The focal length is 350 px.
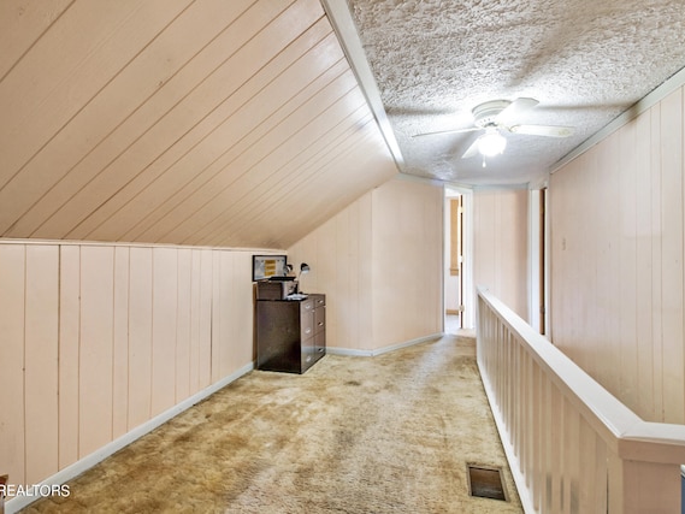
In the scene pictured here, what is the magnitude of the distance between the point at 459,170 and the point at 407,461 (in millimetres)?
3297

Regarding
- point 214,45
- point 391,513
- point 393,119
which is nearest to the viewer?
point 214,45

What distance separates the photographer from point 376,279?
4132 mm

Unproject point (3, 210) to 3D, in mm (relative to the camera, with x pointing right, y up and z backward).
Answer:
(-1320, 183, -1391)

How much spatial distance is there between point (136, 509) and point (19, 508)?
52 cm

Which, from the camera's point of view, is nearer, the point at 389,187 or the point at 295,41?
the point at 295,41

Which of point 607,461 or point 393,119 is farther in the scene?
point 393,119

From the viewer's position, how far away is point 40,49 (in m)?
0.98

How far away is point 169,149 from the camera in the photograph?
160cm

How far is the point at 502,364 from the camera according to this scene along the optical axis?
7.62 ft

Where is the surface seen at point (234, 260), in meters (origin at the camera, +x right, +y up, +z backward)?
(-1.03, -0.03, -3.38)

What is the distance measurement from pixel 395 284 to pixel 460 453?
240cm

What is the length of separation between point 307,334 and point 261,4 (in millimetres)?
2952

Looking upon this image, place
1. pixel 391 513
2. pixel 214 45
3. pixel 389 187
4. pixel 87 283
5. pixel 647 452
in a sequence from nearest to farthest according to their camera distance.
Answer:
pixel 647 452
pixel 214 45
pixel 391 513
pixel 87 283
pixel 389 187

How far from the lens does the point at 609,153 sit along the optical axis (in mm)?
2739

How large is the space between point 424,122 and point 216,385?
110 inches

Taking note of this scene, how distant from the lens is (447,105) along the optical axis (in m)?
2.36

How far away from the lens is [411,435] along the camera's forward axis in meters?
2.36

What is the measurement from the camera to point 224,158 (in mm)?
1905

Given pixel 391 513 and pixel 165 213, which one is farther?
pixel 165 213

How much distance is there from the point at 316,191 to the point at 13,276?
2.08 metres

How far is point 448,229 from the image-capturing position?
6.49m

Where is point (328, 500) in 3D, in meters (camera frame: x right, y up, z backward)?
(-0.07, -1.20, -1.74)
